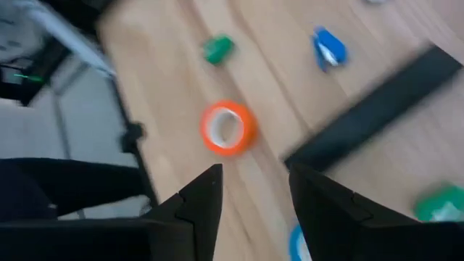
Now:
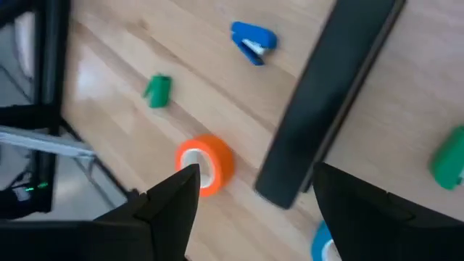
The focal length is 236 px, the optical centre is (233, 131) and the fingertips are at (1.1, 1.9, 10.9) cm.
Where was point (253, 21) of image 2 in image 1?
[334, 35]
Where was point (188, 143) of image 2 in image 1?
[227, 104]
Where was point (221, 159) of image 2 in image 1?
[249, 130]
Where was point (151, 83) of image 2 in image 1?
[216, 40]
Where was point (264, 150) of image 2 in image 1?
[288, 143]
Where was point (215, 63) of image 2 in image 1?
[283, 52]
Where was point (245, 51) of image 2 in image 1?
[317, 54]
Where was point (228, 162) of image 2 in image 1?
[251, 136]
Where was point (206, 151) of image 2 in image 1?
[240, 117]
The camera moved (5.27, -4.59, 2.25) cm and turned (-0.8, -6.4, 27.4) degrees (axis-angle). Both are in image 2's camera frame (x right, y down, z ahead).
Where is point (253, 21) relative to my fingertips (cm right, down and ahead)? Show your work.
Match in image 1: (334, 35)
Lens distortion: small
Without the rotation = (334, 35) rotated by (0.8, 6.4, -27.4) degrees = (306, -17)
Disparity in x = 306 − 253 = 53 px
Pixels from centre = 306 − 233 = 73 px
Depth = (focal length × move right − pixels from centre × move ahead) ÷ disparity = (236 × 5.27 − 73 × 2.25) ÷ 53 = (1243.72 − 164.25) ÷ 53 = 1079.47 ÷ 53 = 20.4 cm
Right of the camera = (x − centre x) × depth ÷ focal length = (253 − 233) × 20.4 ÷ 236 = 1.7 cm
Down from the camera = (y − centre y) × depth ÷ focal length = (21 − 131) × 20.4 ÷ 236 = -9.5 cm
Offset = (right, down, depth) − fingertips = (1.7, -9.5, 20.4) − (1.1, 1.9, 10.9) = (0.6, -11.4, 9.5) cm
If I closed now, would that point be between the fingertips? no
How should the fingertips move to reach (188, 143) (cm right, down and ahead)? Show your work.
Match in image 1: (227, 104)
Lens distortion: small
Without the rotation = (227, 104) rotated by (0.8, 6.4, -27.4) degrees = (240, 100)
Disparity in x = 240 − 188 = 52 px
Pixels from centre = 240 − 233 = 7 px
Depth = (focal length × move right − pixels from centre × move ahead) ÷ disparity = (236 × 5.27 − 7 × 2.25) ÷ 52 = (1243.72 − 15.75) ÷ 52 = 1227.97 ÷ 52 = 23.6 cm
Right of the camera = (x − centre x) × depth ÷ focal length = (188 − 233) × 23.6 ÷ 236 = -4.5 cm
Down from the camera = (y − centre y) × depth ÷ focal length = (143 − 131) × 23.6 ÷ 236 = 1.2 cm
Offset = (right, down, depth) − fingertips = (-4.5, 1.2, 23.6) − (1.1, 1.9, 10.9) = (-5.6, -0.7, 12.7) cm
If I closed now, would that point be between the fingertips? no
